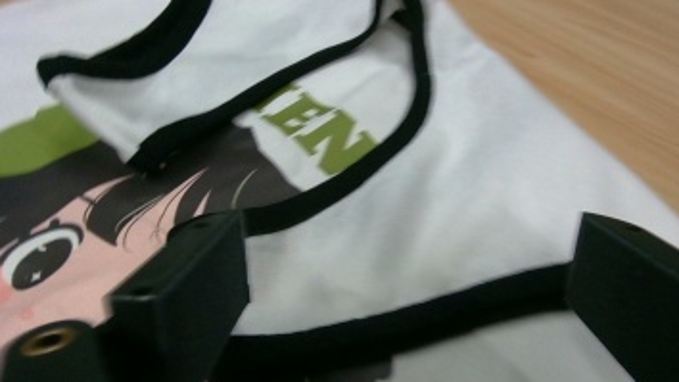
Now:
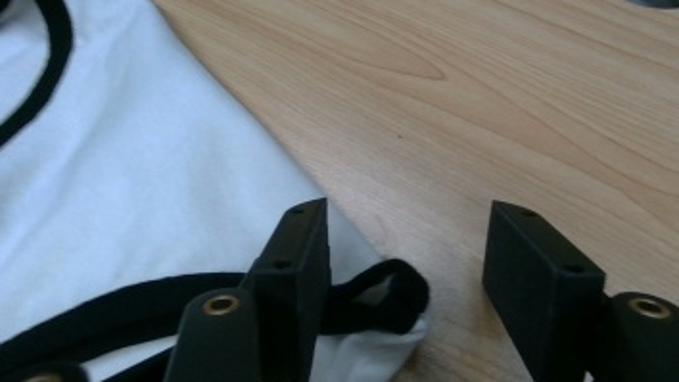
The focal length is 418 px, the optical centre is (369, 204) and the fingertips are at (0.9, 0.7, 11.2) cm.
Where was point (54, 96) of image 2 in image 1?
[431, 111]
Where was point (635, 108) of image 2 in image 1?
out of view
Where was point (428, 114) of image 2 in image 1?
out of view
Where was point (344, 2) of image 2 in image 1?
[631, 87]
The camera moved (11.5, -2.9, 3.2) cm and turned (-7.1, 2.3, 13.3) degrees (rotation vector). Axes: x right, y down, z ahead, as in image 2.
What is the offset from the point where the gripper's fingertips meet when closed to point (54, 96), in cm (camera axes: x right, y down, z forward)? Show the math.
Same point in image 1: (431, 111)
Lens distortion: small
Without the rotation = (431, 111) rotated by (7.1, -2.3, -13.3) degrees = (386, 45)
Shift in x = 386 − 54 = 332 px
Pixels from centre = 386 − 369 = 17 px
Depth = (focal length × move right − pixels from centre × move ahead) ÷ shift = (418 × 11.5 − 17 × 3.2) ÷ 332 = (4807 − 54.4) ÷ 332 = 4752.6 ÷ 332 = 14.3 cm
Right of the camera = (x − centre x) × depth ÷ focal length = (54 − 369) × 14.3 ÷ 418 = -10.8 cm
Down from the camera = (y − centre y) × depth ÷ focal length = (96 − 204) × 14.3 ÷ 418 = -3.7 cm
Offset = (right, down, depth) − fingertips = (-10.8, -3.7, 14.3) − (0.9, 0.7, 11.2) = (-11.7, -4.4, 3.1) cm
Between the fingers? no
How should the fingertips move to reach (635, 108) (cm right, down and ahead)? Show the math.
Same point in image 1: out of view, so can't triangulate
Depth ≈ 14.0 cm
Right of the camera = (x − centre x) × depth ÷ focal length = (635 − 369) × 14.0 ÷ 418 = 8.9 cm
Down from the camera = (y − centre y) × depth ÷ focal length = (108 − 204) × 14.0 ÷ 418 = -3.2 cm
Offset = (right, down, depth) − fingertips = (8.9, -3.2, 14.0) − (0.9, 0.7, 11.2) = (8.0, -3.9, 2.8) cm
Between the fingers? no
